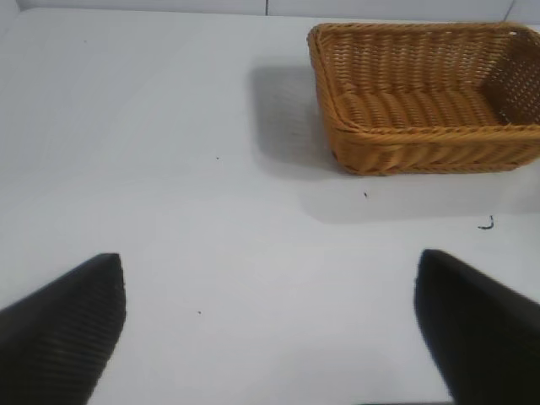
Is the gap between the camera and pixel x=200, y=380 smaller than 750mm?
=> Yes
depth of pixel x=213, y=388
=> 339mm
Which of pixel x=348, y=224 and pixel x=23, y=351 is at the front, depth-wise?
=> Pixel x=23, y=351
